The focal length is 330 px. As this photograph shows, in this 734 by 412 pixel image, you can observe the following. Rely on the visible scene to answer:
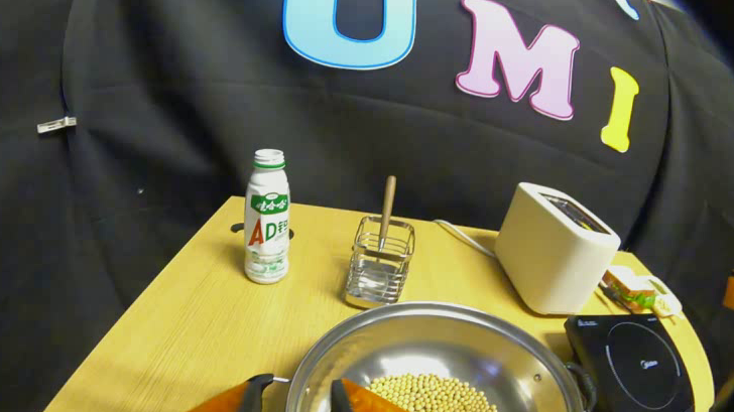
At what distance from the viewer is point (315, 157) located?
72.2 centimetres

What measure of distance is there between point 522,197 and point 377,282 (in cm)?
34.2

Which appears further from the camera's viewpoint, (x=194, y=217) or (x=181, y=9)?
(x=194, y=217)

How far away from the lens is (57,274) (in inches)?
16.33

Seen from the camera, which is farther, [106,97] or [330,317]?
[106,97]

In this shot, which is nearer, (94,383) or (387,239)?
(94,383)

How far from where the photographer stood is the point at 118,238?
22.55 inches

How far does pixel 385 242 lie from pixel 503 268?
0.279m

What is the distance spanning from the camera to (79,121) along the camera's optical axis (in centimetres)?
46.7

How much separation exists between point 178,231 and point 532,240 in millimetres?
769

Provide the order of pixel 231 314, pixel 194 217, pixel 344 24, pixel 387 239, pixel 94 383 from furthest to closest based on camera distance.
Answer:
pixel 194 217
pixel 344 24
pixel 387 239
pixel 231 314
pixel 94 383

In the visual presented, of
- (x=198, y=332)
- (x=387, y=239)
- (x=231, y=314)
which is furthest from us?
(x=387, y=239)

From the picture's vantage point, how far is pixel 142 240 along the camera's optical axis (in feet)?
2.056

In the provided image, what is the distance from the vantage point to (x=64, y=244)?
44.0cm

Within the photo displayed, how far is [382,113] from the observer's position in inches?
27.81

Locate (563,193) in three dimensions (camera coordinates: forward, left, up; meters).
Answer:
(0.553, -0.392, 0.038)

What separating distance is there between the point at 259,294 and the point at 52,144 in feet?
1.885

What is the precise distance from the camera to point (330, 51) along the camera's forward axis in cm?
62.2

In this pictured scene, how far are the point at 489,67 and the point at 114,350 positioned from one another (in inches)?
35.34

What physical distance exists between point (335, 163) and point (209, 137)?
29.4cm

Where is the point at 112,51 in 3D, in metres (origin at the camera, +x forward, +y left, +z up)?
(0.460, 0.509, 0.412)

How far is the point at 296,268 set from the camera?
0.455 m

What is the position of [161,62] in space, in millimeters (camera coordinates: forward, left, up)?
(527, 408, 370)
